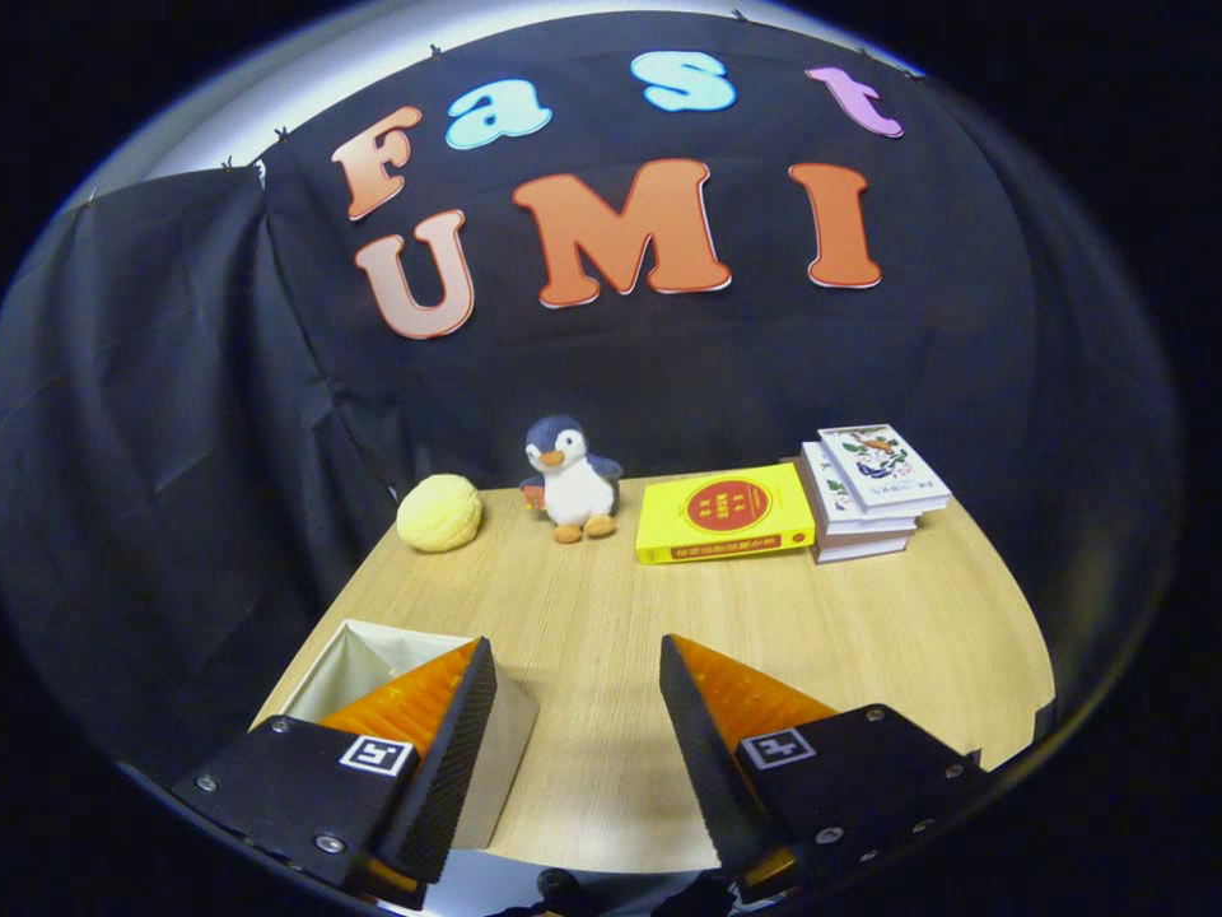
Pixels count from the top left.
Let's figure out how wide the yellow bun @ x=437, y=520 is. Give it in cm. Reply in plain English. The real-world width of the yellow bun @ x=437, y=520 is close to 15.1 cm.
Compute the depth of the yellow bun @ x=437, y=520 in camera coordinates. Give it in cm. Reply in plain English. Relative to the camera, the yellow bun @ x=437, y=520 sits at a depth of 70.4 cm.
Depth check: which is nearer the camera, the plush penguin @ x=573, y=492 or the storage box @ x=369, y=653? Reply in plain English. Of the plush penguin @ x=573, y=492 and the storage box @ x=369, y=653, the camera is closer to the storage box.
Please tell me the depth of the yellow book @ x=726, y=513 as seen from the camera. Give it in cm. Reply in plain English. The yellow book @ x=726, y=513 appears at a camera distance of 58.5 cm.
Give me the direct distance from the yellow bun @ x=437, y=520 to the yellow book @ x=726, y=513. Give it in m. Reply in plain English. Measured in 3D, the distance from the yellow bun @ x=437, y=520 to the yellow book @ x=726, y=513 is 0.479 m.
